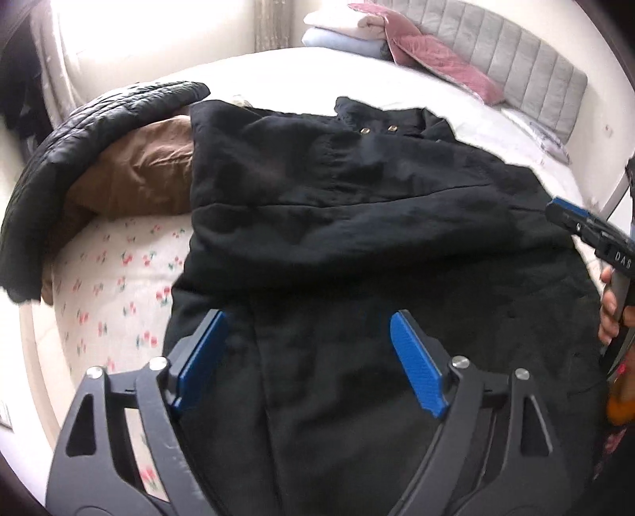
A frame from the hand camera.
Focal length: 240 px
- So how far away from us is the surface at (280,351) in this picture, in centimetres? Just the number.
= 14.3
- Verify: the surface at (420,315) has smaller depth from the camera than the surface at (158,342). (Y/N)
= N
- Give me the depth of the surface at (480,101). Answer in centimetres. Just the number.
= 83.1
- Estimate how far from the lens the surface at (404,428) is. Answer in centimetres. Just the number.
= 11.7
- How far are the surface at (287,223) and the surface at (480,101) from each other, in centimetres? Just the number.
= 133.1
